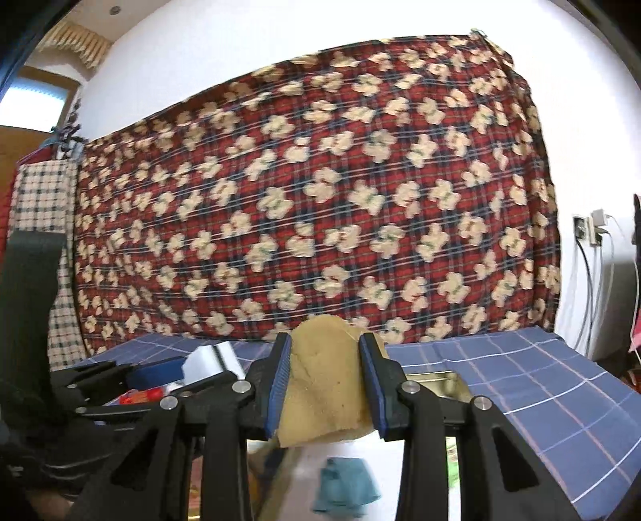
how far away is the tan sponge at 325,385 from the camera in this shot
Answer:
Approx. 0.094 m.
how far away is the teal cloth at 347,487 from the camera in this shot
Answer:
Approx. 0.155 m.
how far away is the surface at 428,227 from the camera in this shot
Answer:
Approx. 0.498 m.
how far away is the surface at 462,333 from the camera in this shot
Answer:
Approx. 0.511 m.
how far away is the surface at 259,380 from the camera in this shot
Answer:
Approx. 0.082 m.
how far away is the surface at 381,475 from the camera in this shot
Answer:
Approx. 0.178 m.
